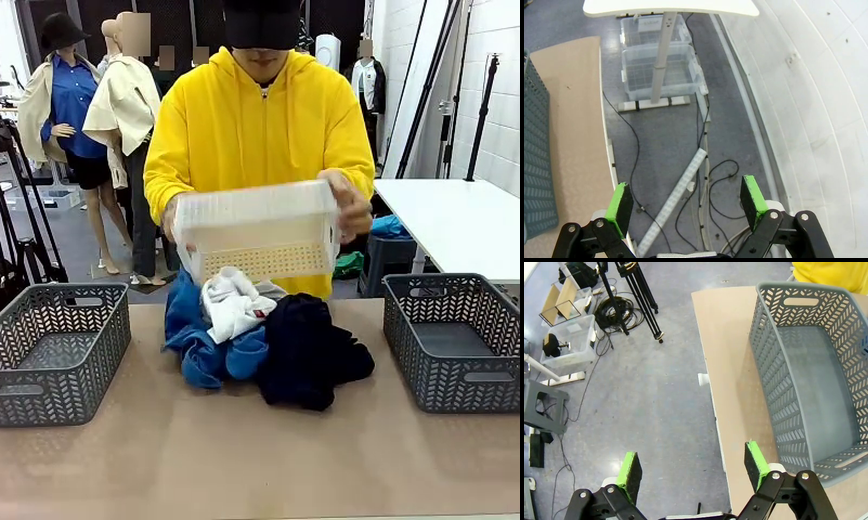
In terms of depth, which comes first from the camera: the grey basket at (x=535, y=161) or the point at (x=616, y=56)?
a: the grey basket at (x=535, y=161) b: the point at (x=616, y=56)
a
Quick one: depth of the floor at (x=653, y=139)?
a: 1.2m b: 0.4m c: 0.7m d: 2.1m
a
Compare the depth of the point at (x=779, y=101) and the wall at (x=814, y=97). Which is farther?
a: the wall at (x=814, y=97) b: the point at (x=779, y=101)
b
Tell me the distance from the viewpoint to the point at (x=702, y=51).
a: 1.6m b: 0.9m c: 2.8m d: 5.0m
a
